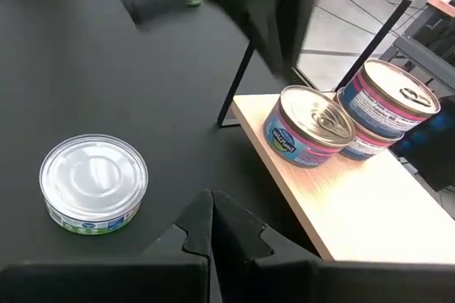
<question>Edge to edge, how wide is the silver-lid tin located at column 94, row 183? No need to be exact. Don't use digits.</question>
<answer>eight centimetres</answer>
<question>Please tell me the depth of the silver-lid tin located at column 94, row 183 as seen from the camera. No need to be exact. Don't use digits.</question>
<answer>twenty-two centimetres</answer>
